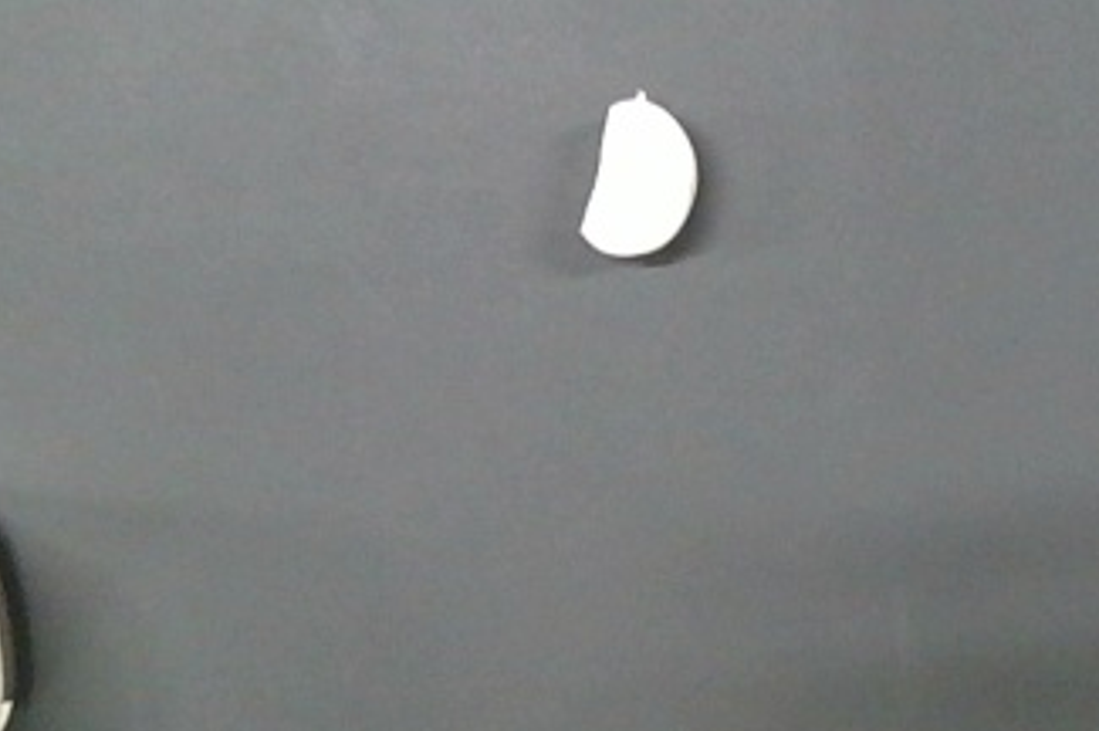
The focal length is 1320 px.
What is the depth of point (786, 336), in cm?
57.5
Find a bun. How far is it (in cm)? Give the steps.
Position in the image: (644, 184)
Edges: (627, 259), (662, 107)
Size in pixels = √((662 - 627)² + (259 - 107)²) = 156 px
Real size ≈ 6.5 cm
Distance = focal length × real size / size in pixels = 1320 × 6.5 / 156 = 55.0 cm
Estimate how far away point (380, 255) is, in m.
0.57
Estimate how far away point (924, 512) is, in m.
0.58
